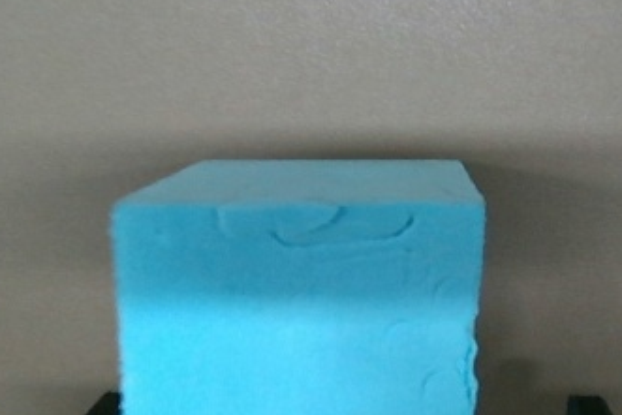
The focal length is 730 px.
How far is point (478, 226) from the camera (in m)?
0.117
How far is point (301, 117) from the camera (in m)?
0.170
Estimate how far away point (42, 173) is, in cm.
17.1
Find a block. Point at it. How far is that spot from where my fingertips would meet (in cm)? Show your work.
Where the fingertips would meet: at (356, 412), depth ≈ 16.4 cm
Block: at (297, 297), depth ≈ 11.6 cm
Forward = object depth - fingertip depth = 11.6 - 16.4 = -4.8 cm
Right of the fingertips ≈ -0.6 cm
Down from the fingertips ≈ -3.7 cm
Total distance = sqrt(forward^2 + right^2 + down^2) = sqrt((-4.8)^2 + (-0.6)^2 + (-3.7)^2) = 6.1 cm
